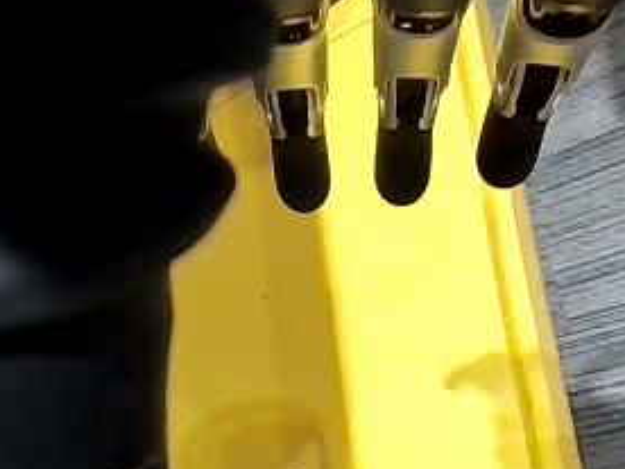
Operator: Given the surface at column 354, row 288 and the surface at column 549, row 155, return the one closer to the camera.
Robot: surface at column 354, row 288
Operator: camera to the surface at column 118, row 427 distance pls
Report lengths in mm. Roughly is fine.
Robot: 68
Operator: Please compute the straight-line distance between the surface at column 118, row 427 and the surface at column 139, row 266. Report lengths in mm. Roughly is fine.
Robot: 18
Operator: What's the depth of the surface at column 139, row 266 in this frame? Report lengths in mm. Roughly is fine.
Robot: 62
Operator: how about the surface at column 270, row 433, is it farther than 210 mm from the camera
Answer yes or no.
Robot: yes
